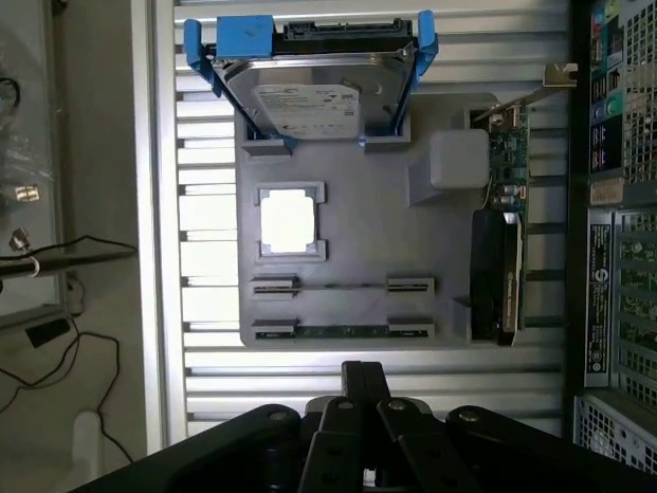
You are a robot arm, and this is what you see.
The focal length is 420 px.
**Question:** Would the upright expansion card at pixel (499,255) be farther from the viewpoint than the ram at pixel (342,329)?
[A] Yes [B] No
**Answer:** [B] No

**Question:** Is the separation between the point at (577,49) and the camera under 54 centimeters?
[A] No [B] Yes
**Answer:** [B] Yes

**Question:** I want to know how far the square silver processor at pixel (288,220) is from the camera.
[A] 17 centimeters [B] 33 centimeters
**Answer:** [B] 33 centimeters

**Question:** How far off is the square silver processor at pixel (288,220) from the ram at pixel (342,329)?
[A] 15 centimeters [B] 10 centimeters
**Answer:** [B] 10 centimeters

